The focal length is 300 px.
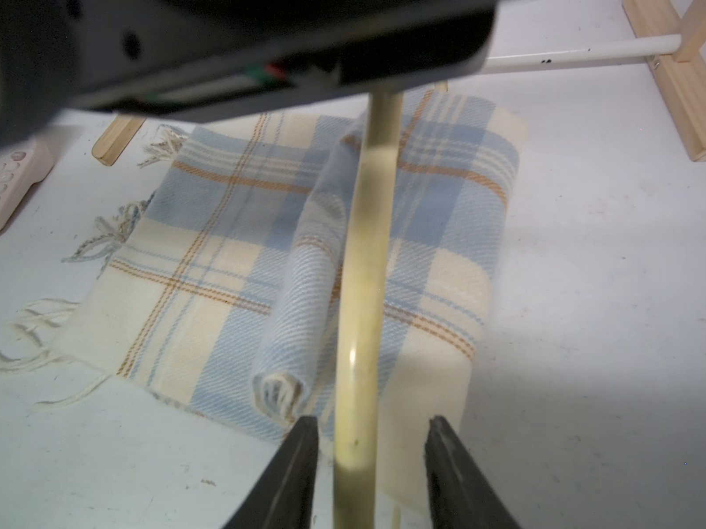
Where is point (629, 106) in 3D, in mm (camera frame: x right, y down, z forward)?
(240, -128, 247)

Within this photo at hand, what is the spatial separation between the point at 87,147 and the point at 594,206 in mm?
557

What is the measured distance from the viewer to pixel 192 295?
22.9 cm

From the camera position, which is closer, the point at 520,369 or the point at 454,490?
the point at 454,490

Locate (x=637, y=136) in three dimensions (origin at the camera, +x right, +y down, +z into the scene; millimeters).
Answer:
(232, -97, 231)

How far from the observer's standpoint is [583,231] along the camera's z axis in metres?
0.203

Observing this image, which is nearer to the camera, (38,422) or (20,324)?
(38,422)

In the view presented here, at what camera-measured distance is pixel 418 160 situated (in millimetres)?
214

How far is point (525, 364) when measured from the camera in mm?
172

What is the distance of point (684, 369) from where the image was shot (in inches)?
6.12

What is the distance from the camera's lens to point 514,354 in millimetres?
176

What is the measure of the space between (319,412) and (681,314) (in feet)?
0.721

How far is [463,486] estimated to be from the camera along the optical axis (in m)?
0.066

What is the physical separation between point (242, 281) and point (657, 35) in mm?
424

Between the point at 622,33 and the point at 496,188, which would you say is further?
the point at 622,33

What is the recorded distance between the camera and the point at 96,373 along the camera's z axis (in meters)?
0.226

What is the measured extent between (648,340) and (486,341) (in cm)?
9.0

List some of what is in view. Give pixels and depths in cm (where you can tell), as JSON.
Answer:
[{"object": "scarf", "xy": [214, 256], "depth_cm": 24.1}, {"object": "hanger", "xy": [367, 274]}]
